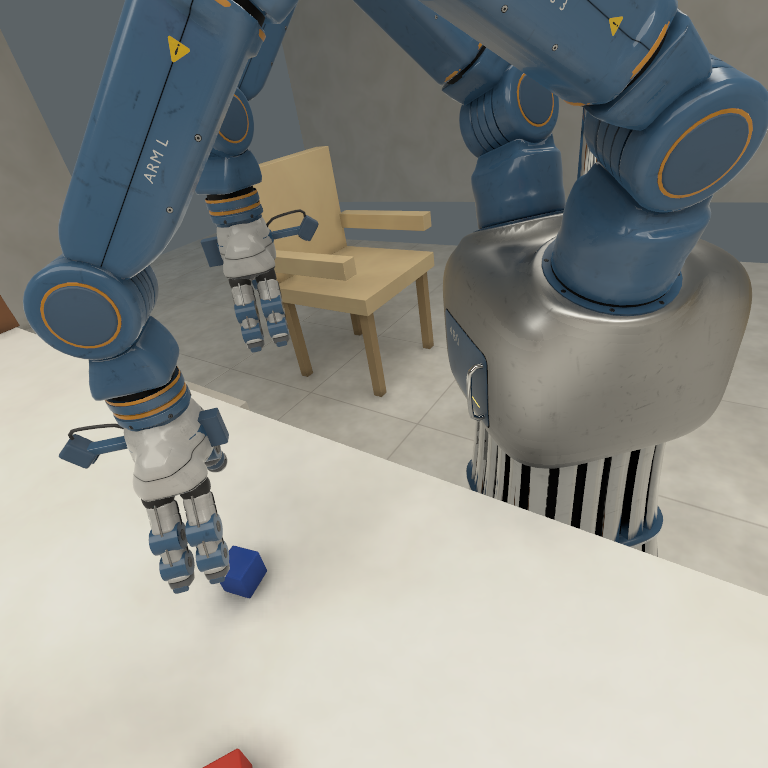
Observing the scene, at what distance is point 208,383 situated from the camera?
2450 millimetres

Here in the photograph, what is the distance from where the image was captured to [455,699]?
391 mm

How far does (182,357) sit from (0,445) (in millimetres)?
2020

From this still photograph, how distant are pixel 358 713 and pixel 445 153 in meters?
5.090

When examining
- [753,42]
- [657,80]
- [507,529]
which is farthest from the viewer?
[753,42]

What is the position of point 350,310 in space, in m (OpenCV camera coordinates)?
(-0.137, -0.301, 1.884)

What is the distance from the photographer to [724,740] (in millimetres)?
344

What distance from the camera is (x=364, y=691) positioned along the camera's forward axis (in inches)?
16.01

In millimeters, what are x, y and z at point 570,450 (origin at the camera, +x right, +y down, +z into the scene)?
(252, 90, 622)

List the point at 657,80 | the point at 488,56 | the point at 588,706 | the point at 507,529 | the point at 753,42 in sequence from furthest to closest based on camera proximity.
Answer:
the point at 753,42 → the point at 488,56 → the point at 507,529 → the point at 588,706 → the point at 657,80

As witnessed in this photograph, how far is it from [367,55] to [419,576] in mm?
5403

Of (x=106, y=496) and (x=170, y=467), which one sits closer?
(x=170, y=467)

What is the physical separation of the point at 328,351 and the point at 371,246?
5.944ft

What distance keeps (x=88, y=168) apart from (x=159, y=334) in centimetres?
12.9

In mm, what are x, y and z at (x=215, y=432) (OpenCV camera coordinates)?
(-147, 42, 402)

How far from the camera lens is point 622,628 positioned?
419 mm

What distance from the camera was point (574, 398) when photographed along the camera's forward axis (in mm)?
571

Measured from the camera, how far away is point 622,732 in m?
0.357

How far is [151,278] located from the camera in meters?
0.349

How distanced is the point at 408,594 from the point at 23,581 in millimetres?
473

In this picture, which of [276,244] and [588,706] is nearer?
[588,706]

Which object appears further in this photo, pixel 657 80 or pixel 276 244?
pixel 276 244

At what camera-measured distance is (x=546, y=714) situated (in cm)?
37.3
